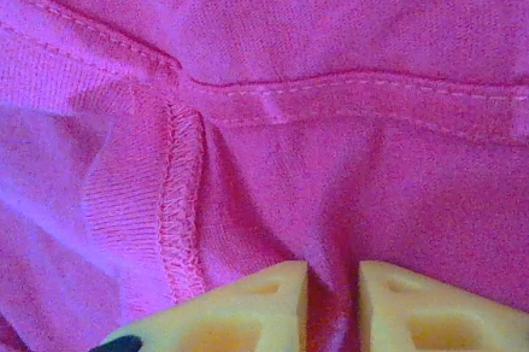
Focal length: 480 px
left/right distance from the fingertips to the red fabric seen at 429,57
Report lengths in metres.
Something like 0.015 m to the right.
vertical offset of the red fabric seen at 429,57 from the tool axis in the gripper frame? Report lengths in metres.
That's 0.047 m up, gripper frame.
